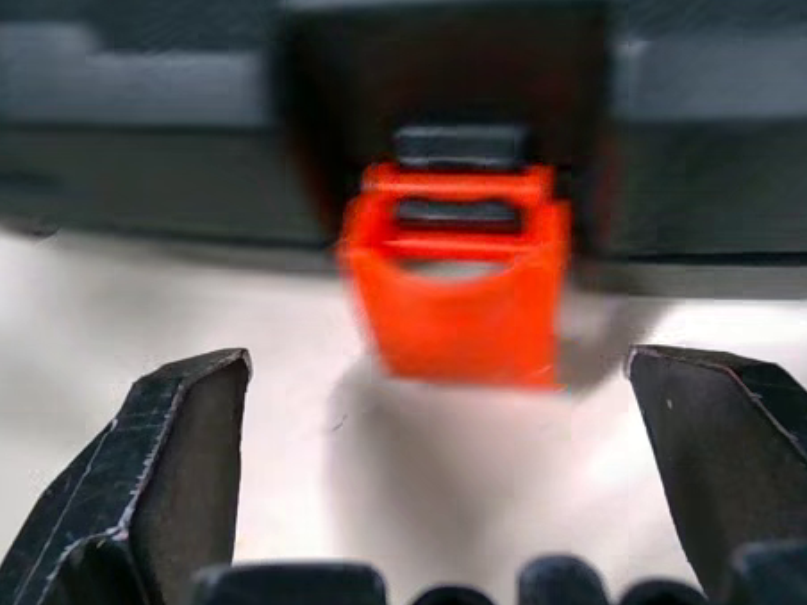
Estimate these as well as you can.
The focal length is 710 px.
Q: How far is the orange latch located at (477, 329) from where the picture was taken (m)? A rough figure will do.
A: around 0.09 meters
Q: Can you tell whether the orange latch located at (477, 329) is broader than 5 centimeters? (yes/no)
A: no
